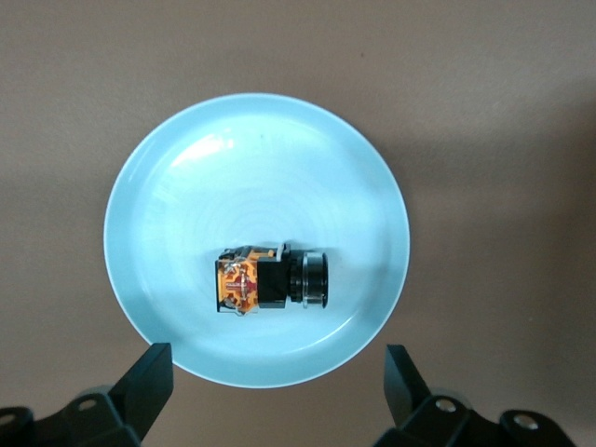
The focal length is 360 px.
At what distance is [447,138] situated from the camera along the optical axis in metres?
0.228

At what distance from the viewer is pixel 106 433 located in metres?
0.088

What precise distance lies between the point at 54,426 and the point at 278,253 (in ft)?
0.433

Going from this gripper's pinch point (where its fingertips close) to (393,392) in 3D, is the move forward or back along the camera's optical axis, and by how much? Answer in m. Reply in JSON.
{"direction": "back", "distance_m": 0.029}

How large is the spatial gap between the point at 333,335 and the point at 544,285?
151 millimetres

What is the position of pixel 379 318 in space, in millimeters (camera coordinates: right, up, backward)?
(51, -60, -237)

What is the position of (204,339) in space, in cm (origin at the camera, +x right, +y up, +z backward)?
(-6.6, -7.7, -24.6)

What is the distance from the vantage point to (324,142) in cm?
22.0

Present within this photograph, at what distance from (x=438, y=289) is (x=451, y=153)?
92mm

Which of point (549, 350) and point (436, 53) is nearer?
point (436, 53)

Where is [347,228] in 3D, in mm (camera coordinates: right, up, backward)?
(30, -1, -234)

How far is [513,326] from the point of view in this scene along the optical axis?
0.256 m

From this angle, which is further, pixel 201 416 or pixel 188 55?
pixel 201 416

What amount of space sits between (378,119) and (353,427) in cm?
22.3

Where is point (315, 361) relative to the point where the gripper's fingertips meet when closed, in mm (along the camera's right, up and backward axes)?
(20, -29, -80)

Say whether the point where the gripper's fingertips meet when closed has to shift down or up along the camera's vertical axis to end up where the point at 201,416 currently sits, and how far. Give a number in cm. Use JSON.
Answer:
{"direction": "down", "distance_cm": 7.8}

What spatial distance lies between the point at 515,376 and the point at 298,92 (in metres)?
0.254

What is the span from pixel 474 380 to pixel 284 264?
17.4cm

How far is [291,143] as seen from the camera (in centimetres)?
22.2

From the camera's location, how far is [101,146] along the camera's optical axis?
0.225 metres

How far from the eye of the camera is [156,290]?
0.237 m

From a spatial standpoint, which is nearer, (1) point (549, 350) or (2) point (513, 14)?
(2) point (513, 14)

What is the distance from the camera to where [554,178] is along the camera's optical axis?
235 millimetres

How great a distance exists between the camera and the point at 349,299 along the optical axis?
24.3 centimetres

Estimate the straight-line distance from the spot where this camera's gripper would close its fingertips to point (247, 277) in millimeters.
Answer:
62
